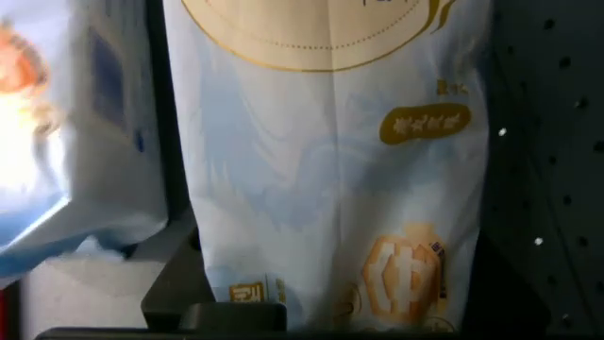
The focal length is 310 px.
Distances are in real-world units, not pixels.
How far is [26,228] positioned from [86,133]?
1.08 inches

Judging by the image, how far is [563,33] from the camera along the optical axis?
17.8 centimetres

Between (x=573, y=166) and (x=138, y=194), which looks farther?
(x=573, y=166)

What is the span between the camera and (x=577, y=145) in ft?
0.584

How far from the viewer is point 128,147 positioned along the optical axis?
113mm

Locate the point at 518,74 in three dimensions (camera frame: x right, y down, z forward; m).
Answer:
(0.142, -0.063, 0.200)

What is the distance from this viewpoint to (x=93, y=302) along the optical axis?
15.4cm

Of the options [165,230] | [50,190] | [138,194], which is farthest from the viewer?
[165,230]

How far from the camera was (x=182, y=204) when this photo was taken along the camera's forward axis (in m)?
0.179

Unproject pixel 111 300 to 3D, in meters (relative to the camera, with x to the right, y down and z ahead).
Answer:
(-0.095, 0.066, 0.156)

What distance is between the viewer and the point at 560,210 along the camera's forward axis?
18.8cm

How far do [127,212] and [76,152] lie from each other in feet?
0.128

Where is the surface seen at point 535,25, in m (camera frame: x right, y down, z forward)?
(0.144, -0.089, 0.188)

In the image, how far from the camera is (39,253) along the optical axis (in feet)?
0.298

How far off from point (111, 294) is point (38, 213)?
0.101 meters

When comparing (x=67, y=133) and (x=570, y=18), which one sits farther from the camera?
(x=570, y=18)

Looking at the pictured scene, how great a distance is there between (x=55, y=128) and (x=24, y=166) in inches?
0.45

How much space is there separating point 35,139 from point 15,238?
0.025 metres

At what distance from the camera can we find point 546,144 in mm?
191

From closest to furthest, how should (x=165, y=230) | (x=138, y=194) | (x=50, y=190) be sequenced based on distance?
(x=50, y=190) → (x=138, y=194) → (x=165, y=230)

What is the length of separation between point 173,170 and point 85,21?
10.2cm

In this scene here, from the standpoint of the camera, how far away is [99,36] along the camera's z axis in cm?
10.0

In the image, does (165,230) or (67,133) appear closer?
(67,133)
